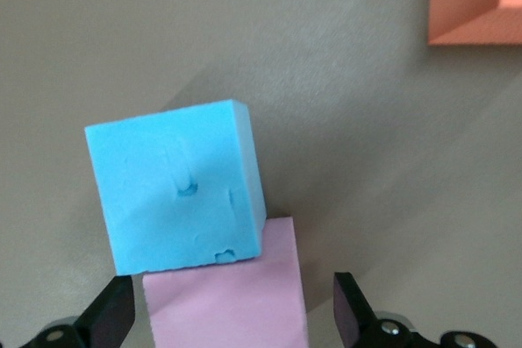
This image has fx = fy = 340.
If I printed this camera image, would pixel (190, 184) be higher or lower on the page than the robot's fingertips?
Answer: higher
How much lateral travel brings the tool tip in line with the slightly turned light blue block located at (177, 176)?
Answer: 0.8 inches to the left
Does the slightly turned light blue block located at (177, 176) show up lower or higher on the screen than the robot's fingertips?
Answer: higher
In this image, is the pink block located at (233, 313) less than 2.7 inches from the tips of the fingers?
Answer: yep
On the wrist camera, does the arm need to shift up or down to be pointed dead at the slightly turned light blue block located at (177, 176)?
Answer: up
